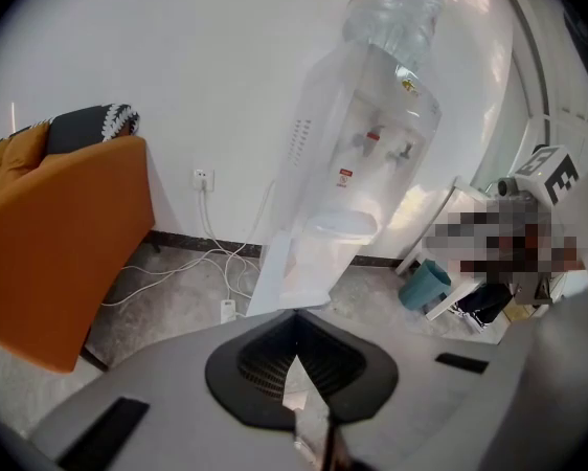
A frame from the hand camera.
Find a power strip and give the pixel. (x=224, y=310)
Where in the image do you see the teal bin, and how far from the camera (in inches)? (x=426, y=284), 28.4in
